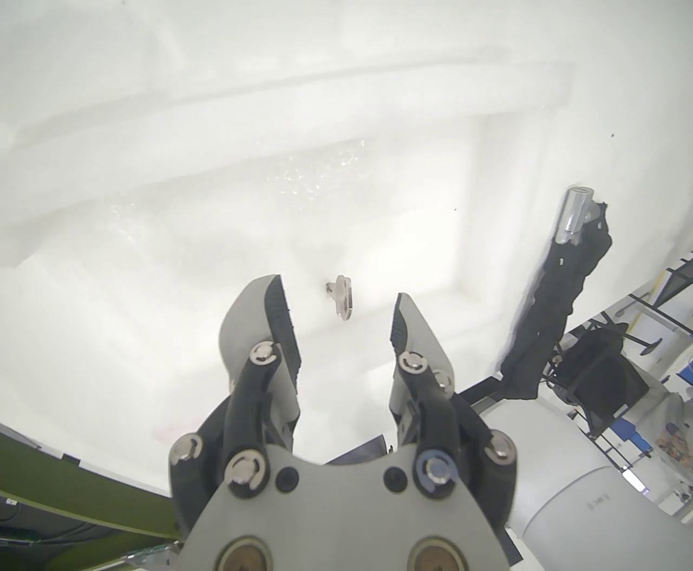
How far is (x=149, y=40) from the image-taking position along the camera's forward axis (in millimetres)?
89

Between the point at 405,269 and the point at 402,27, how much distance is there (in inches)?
5.65

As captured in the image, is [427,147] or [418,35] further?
[427,147]

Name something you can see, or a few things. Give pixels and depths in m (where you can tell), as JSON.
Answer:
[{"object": "foam block", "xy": [162, 227], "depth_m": 0.123}, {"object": "small silver key", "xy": [343, 296]}]

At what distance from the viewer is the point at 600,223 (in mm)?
232

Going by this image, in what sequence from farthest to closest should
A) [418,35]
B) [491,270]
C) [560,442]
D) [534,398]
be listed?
[560,442]
[534,398]
[491,270]
[418,35]

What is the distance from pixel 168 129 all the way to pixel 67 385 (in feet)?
0.593

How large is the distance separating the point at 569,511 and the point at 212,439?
0.607 meters

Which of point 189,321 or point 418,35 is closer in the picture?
point 418,35

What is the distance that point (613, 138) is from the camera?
19.5 cm

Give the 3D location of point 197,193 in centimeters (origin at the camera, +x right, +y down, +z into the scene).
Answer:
(-6.7, -4.8, 12.0)

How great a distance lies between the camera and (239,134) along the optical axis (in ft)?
0.358

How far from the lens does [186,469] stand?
6.2cm

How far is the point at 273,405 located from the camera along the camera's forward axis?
80 mm

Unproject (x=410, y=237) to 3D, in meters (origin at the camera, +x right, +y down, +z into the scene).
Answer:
(0.052, -0.042, 0.191)

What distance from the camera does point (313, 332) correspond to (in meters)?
0.213

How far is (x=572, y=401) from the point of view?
1412 mm

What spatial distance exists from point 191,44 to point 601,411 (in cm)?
200.4
